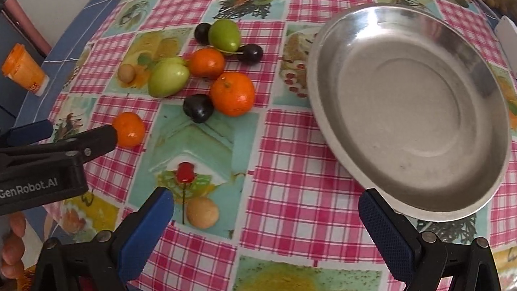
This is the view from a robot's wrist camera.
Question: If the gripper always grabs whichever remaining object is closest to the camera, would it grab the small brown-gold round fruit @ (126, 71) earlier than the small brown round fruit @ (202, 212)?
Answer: no

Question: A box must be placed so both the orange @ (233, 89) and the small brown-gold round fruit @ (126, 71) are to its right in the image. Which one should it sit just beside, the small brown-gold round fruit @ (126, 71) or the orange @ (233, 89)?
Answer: the small brown-gold round fruit

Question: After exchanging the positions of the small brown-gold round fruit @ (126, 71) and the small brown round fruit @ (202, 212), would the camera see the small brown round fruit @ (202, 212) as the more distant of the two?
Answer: yes

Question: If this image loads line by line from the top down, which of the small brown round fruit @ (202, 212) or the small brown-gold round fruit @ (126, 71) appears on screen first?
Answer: the small brown-gold round fruit

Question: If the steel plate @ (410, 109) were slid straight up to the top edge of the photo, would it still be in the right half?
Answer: yes

